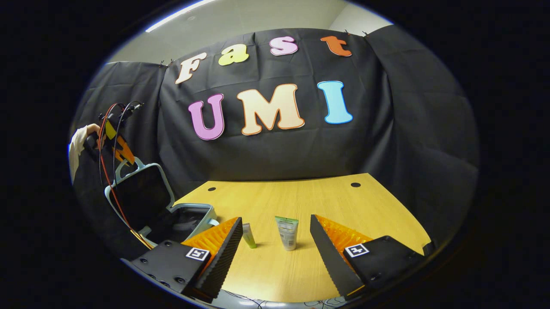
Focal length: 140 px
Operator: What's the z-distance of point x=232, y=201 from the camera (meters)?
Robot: roughly 0.648 meters
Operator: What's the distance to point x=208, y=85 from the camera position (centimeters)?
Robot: roughly 75.3 centimeters
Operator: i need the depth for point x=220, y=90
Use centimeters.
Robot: roughly 75.5 centimeters
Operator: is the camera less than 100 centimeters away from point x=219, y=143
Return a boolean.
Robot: true
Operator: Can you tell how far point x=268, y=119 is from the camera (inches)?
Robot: roughly 30.2 inches
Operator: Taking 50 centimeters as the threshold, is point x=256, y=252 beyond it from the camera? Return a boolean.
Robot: false
